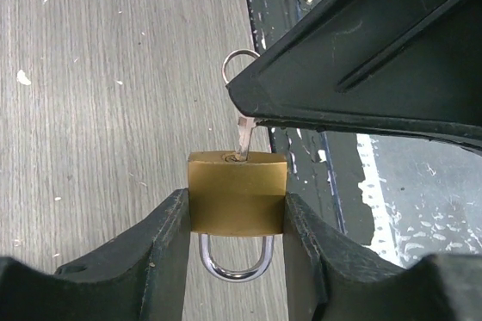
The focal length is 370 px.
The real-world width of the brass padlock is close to 3 cm.
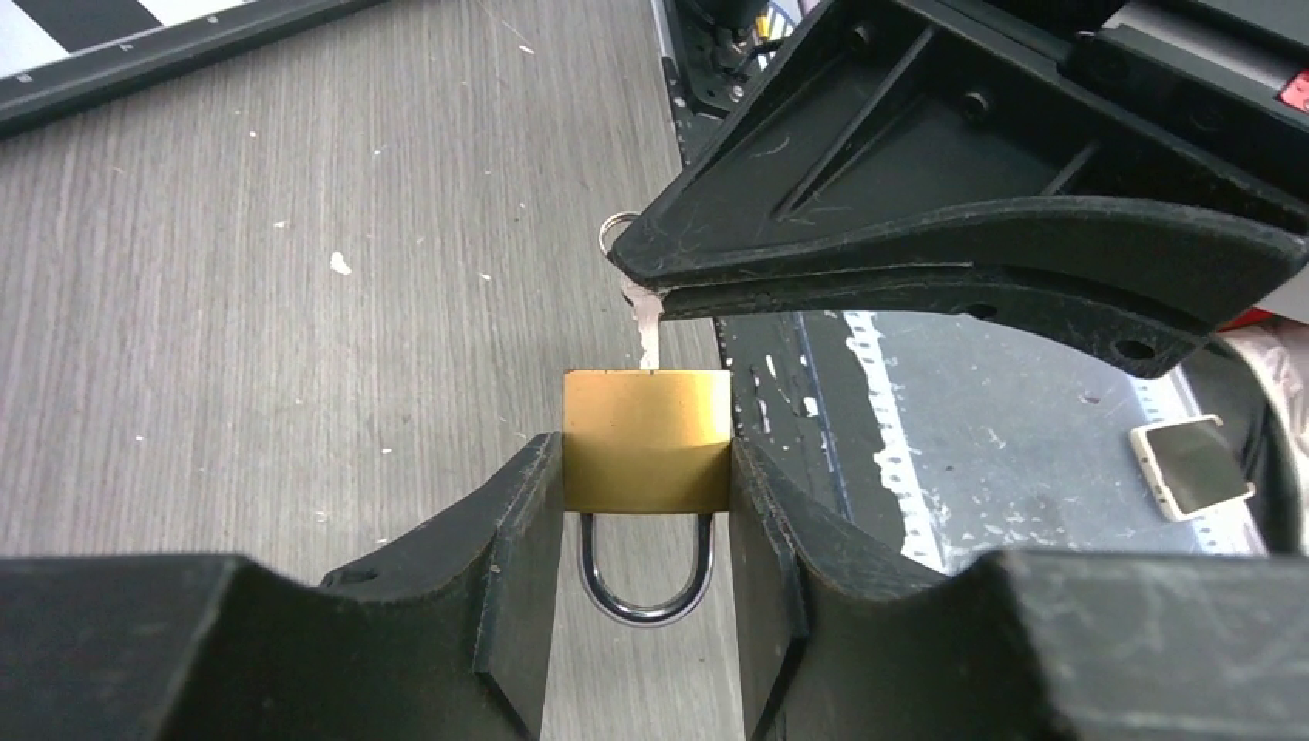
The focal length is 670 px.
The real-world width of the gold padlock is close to 4 cm.
